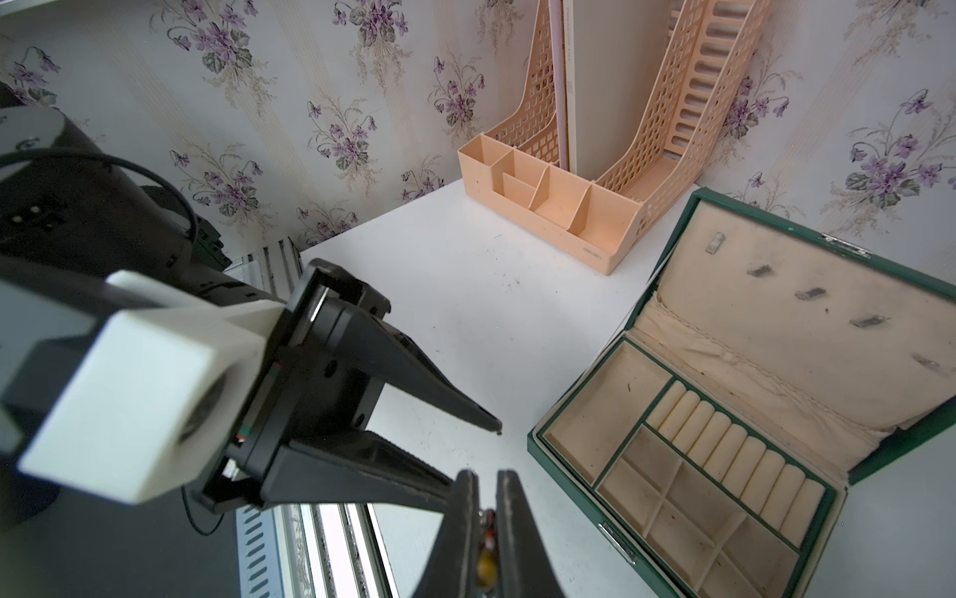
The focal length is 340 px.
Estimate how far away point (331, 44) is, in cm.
51.6
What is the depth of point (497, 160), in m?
0.629
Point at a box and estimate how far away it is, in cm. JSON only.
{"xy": [772, 378], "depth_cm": 32.6}
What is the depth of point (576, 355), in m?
0.460
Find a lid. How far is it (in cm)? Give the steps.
Pixel: (811, 329)
Endpoints: (764, 429), (853, 245)
Apparent span = sqrt((853 - 764)^2 + (429 - 245)^2) = 204 px
Actual span: about 17.7 cm
Distance from the camera = focal length * actual span / apparent span = 340 * 17.7 / 204 = 29.5 cm
